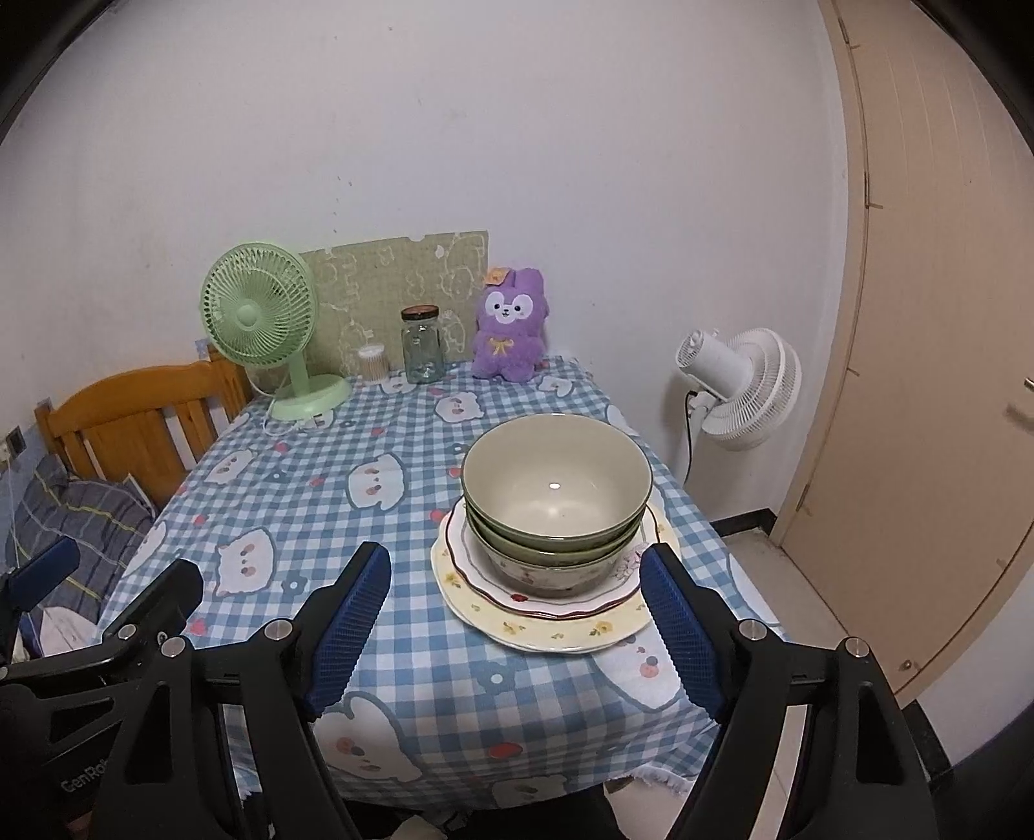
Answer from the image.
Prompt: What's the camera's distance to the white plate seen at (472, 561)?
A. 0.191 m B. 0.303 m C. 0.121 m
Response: B.

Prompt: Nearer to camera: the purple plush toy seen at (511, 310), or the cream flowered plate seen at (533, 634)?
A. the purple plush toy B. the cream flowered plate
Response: B.

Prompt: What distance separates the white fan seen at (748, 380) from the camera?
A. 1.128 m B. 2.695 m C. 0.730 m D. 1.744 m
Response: C.

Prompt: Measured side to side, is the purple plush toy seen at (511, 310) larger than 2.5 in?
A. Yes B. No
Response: A.

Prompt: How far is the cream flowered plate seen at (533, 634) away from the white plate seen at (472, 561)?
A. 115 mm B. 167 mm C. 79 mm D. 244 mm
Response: C.

